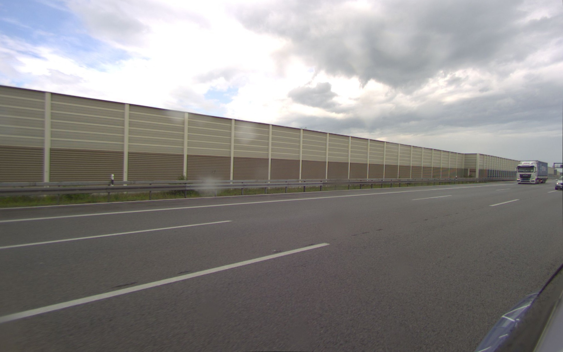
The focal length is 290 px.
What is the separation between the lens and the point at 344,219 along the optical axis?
30.2 feet

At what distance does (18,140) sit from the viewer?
51.3 feet

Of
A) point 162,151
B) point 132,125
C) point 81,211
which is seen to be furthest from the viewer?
point 162,151

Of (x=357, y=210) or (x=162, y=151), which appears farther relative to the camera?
(x=162, y=151)

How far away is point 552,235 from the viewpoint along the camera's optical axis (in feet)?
23.4

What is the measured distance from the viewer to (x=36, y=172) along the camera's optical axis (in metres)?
16.0

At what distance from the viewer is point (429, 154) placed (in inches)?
1915

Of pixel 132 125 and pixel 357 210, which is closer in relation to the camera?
pixel 357 210

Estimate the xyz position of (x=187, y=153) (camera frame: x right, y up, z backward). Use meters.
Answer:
(-6.71, 1.39, -21.61)

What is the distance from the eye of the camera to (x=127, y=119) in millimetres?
18934

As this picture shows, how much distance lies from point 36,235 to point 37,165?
12127mm

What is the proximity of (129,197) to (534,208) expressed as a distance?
19.8m

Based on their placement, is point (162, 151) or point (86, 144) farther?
point (162, 151)

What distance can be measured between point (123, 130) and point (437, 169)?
49617 millimetres

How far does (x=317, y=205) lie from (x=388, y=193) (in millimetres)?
10614

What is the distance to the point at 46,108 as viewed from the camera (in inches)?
640

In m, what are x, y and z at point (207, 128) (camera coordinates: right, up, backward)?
(-5.49, 3.28, -22.65)

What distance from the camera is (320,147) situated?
31.1 meters

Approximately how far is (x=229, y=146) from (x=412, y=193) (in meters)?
14.4

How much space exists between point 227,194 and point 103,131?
8612mm

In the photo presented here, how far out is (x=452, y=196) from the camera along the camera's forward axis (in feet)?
62.0

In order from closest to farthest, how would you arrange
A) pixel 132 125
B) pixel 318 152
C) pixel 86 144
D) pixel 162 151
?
1. pixel 86 144
2. pixel 132 125
3. pixel 162 151
4. pixel 318 152

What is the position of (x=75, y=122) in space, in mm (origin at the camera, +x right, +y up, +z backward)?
(-11981, 2881, -17261)
